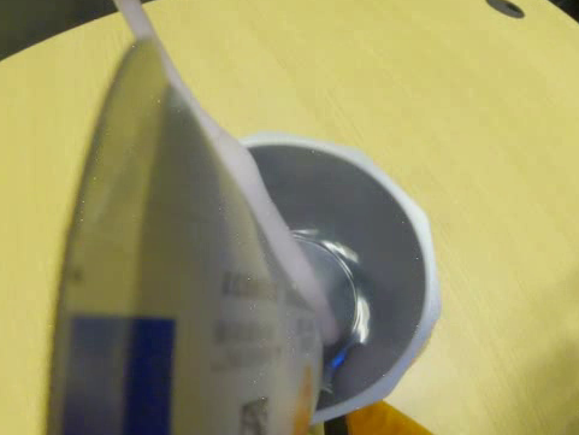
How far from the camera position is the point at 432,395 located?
18.1 centimetres

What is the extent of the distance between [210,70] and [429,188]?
0.19 meters

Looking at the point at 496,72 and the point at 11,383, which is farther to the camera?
the point at 496,72

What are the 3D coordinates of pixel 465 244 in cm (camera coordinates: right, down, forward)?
(10.9, 1.8, 22.0)

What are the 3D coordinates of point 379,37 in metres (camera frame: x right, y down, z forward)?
(0.080, -0.177, 0.296)

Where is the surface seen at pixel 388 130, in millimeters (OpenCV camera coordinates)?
(68, -68, 254)

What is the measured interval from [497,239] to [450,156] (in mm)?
72

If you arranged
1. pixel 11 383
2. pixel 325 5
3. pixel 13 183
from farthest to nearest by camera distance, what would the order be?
pixel 325 5 > pixel 13 183 > pixel 11 383

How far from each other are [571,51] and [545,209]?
268 mm

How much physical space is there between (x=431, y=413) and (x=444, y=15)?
1.287 feet

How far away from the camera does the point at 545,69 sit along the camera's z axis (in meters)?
0.29

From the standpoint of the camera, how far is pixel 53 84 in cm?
27.6

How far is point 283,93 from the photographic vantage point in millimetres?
267

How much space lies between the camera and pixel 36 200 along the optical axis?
0.23 m

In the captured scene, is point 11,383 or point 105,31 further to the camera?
point 105,31

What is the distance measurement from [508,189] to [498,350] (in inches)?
4.83

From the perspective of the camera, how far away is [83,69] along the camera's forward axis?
0.28 metres

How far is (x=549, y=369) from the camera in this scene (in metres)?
0.18

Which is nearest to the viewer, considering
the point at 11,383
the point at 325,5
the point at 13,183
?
the point at 11,383

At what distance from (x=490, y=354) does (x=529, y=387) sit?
4.0cm

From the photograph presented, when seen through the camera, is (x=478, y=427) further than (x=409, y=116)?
No

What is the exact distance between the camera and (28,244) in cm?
21.3

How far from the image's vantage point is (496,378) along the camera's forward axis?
18.4cm
